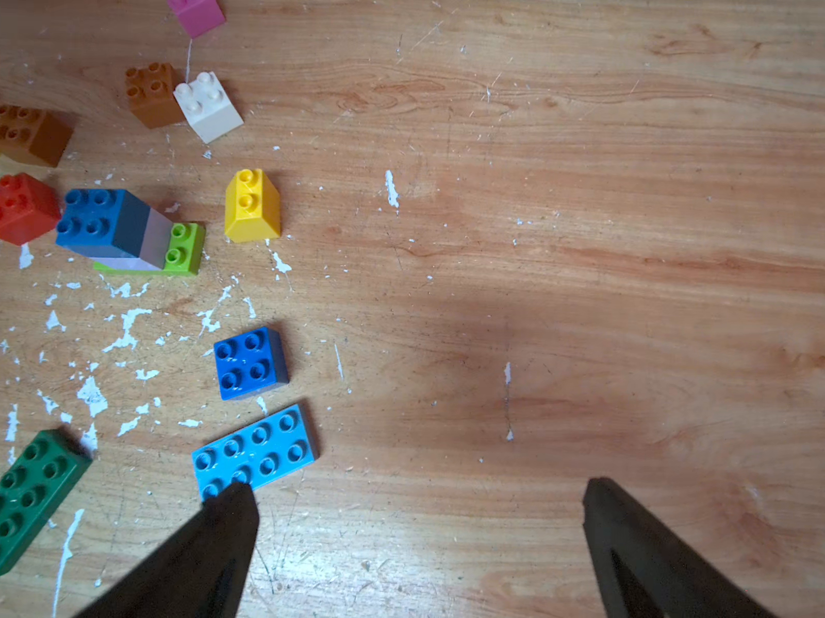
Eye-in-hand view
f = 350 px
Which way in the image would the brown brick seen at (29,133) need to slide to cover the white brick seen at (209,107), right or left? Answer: right
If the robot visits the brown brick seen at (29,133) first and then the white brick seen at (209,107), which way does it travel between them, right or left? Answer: right
